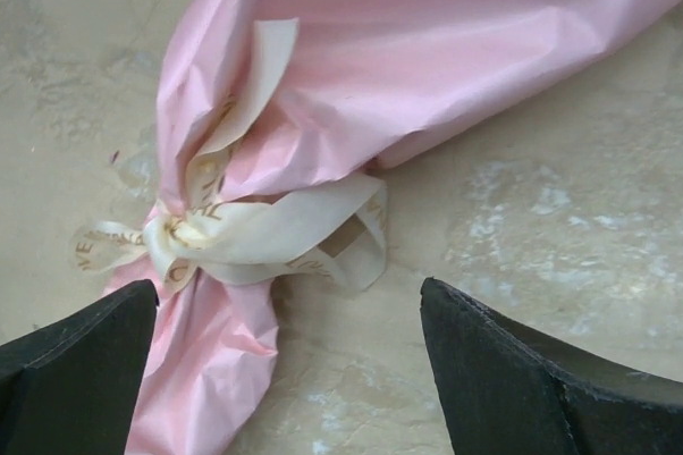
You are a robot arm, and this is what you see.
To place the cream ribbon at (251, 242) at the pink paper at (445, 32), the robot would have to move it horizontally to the right in the image.
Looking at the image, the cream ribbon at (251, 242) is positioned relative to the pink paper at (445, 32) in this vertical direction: down.
